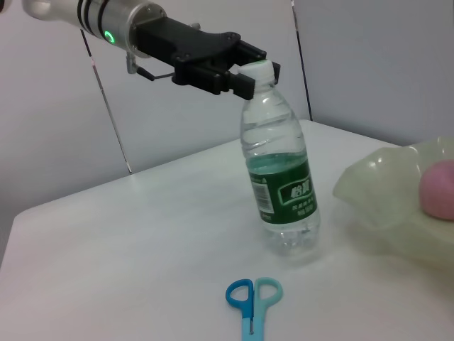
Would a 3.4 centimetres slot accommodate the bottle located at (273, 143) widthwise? no
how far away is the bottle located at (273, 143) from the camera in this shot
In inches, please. about 15.4 inches
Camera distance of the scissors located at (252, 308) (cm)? about 38.3 centimetres
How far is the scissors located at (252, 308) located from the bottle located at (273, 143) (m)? about 0.149 metres
